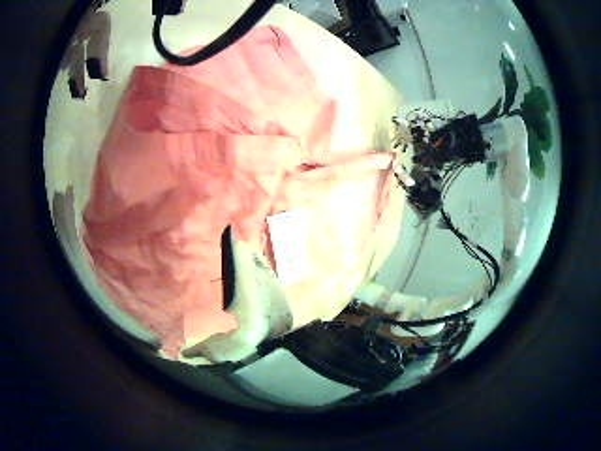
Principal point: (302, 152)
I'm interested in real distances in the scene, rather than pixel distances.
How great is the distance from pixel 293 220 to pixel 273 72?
0.157 metres

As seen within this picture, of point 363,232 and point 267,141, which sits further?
point 363,232

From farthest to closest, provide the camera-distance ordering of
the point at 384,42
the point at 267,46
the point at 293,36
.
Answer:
the point at 384,42 → the point at 293,36 → the point at 267,46

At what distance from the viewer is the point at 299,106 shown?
6.53 inches

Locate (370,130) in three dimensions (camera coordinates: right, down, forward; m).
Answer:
(0.154, -0.049, 0.301)

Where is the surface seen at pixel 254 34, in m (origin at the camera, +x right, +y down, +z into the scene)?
(-0.054, -0.131, 0.124)

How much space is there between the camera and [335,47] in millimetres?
222

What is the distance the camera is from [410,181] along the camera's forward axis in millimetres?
243

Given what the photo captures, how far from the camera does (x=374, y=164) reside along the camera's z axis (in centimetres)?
19.9

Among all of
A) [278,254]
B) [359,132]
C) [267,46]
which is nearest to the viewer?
[278,254]

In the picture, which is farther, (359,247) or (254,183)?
(359,247)

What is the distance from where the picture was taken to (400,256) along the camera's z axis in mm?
938

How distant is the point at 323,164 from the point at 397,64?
1.293 m

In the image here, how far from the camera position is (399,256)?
951 millimetres

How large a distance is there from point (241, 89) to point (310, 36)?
155 millimetres

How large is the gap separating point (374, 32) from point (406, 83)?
45.9 centimetres

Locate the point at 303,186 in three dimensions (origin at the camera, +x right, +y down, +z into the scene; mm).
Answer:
(1, 33, 134)

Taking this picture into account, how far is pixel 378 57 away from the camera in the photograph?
1.023 meters

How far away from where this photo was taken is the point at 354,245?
10.79 inches

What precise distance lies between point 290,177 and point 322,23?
1.233 m

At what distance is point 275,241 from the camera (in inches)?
4.48

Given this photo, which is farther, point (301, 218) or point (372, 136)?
point (372, 136)

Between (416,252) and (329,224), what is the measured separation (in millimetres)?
1386
